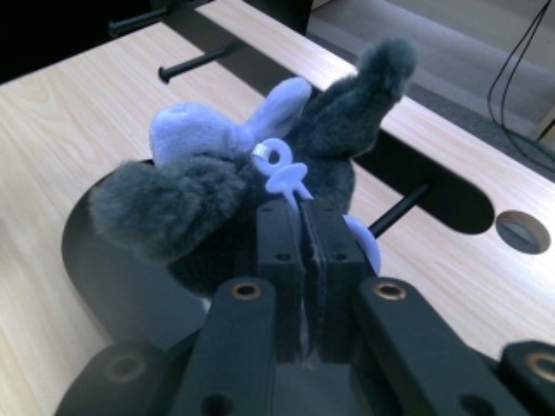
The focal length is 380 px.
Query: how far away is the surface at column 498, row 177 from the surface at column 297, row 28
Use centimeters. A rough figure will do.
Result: 116 cm
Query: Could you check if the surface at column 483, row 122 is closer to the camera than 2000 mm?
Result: yes
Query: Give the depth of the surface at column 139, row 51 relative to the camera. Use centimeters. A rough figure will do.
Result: 51 cm
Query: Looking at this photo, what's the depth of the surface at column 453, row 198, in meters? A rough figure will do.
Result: 0.14 m
